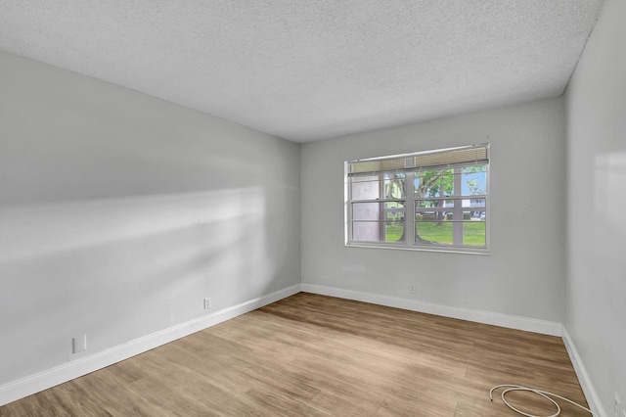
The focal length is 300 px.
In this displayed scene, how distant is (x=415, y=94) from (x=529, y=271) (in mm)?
2328

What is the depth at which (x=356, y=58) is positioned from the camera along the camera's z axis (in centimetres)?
230

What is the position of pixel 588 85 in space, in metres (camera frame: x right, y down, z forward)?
(1.96, -0.87, 2.12)

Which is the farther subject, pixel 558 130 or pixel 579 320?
pixel 558 130

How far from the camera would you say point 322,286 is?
4.90m

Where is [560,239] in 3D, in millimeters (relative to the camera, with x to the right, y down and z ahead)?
(2623, 326, 3154)

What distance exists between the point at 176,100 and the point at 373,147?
2.66 meters

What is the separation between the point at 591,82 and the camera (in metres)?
2.04

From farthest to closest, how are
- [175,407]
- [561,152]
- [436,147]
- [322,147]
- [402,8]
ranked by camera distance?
[322,147], [436,147], [561,152], [175,407], [402,8]

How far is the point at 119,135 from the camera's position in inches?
111

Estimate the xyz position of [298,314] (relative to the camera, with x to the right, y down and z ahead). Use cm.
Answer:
(-19, 141, 397)

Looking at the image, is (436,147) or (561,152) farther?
(436,147)

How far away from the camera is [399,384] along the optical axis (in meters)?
2.34

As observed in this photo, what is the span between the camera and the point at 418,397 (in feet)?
7.11

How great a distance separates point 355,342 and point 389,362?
1.65ft

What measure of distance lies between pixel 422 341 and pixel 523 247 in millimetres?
1566

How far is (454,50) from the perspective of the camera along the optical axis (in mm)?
2199

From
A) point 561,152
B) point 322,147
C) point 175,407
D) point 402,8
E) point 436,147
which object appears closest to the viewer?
point 402,8

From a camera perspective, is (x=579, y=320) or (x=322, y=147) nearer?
(x=579, y=320)

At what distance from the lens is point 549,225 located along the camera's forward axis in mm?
3209

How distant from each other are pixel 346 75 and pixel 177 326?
307cm

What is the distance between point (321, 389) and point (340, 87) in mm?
2615

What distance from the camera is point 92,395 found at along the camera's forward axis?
87.6 inches
